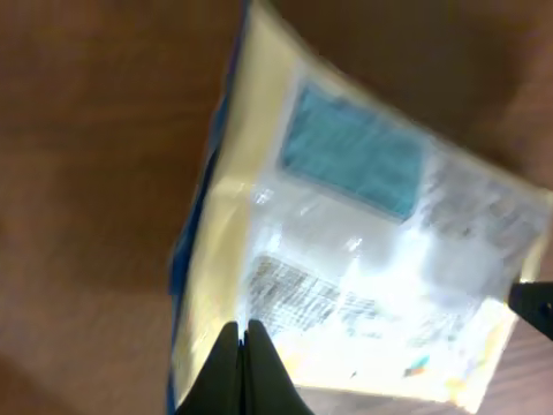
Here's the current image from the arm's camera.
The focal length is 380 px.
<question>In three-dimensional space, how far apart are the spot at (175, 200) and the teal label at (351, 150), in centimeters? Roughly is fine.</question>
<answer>I'd say 8 centimeters.</answer>
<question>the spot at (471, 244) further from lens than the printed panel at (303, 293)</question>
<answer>yes</answer>
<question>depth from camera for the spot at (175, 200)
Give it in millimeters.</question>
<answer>Looks like 149 millimeters.</answer>
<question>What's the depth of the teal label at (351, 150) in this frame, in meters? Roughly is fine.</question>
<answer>The teal label at (351, 150) sits about 0.16 meters away.</answer>
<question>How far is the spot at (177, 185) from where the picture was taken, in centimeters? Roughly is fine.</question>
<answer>Roughly 15 centimeters from the viewpoint.</answer>
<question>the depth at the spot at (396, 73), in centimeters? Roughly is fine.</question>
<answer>I'd estimate 18 centimeters.</answer>
